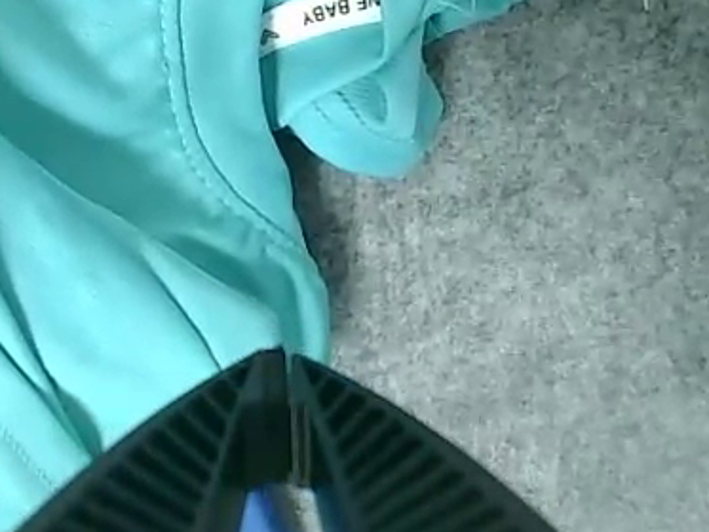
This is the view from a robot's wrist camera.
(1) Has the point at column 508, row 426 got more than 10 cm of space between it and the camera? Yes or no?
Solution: yes
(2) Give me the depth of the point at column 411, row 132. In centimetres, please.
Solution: around 19.5 cm
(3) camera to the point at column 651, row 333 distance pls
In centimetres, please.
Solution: around 22.8 cm
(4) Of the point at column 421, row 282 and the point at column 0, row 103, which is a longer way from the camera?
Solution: the point at column 421, row 282
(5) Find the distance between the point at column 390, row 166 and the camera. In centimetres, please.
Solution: around 20.7 cm
